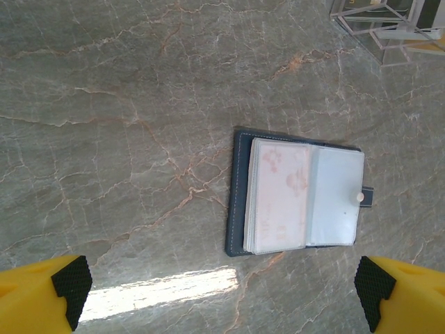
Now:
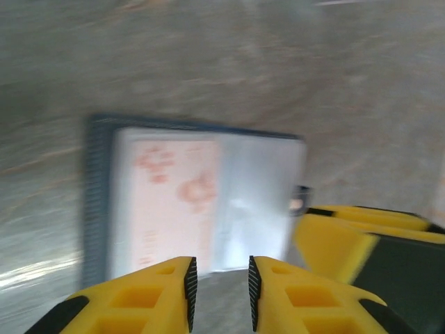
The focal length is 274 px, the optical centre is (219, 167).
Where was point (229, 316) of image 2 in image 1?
[325, 286]
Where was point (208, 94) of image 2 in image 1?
[317, 119]
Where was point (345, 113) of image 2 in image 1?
[406, 140]
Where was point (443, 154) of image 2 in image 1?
out of view
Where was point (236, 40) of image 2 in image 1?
[333, 88]
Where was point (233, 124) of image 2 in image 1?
[330, 139]
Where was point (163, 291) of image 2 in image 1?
on the gripper
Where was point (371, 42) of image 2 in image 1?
[422, 90]
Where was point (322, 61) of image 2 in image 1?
[386, 102]
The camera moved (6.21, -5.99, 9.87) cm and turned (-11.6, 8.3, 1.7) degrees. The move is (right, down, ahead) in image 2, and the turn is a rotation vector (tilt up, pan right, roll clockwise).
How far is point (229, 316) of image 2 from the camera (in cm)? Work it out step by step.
Match in image 1: (325, 286)
Lens distortion: small
Corrected for the turn = (325, 286) rotated by (11.6, -8.3, -1.7) degrees = (279, 219)
Disparity in y = 219 − 316 = -97 px
Pixels from centre = 219 − 167 = 52 px
Depth = (focal length × move down − pixels from centre × move ahead) ÷ disparity = (274 × (-5.99) − 52 × 9.87) ÷ (-97) = (-1641.26 − 513.24) ÷ (-97) = -2154.5 ÷ (-97) = 22.2 cm
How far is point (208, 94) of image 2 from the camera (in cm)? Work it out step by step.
Match in image 1: (317, 119)
Lens distortion: small
Corrected for the turn = (317, 119) rotated by (11.6, -8.3, -1.7) degrees = (276, 60)
Disparity in x = 276 − 208 = 68 px
Pixels from centre = 276 − 219 = 57 px
Depth = (focal length × move right − pixels from centre × move ahead) ÷ disparity = (274 × 6.21 − 57 × 9.87) ÷ 68 = (1701.54 − 562.59) ÷ 68 = 1138.95 ÷ 68 = 16.7 cm
